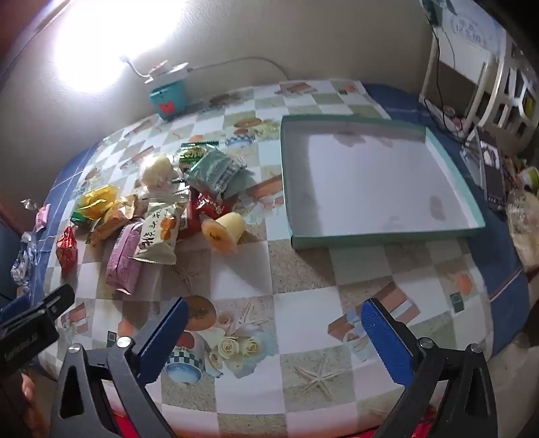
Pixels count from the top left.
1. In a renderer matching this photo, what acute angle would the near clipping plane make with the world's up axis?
54 degrees
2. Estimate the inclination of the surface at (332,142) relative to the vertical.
87 degrees
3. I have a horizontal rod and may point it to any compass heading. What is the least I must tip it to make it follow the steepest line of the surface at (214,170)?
27 degrees
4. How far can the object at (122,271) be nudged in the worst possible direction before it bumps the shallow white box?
18.1cm
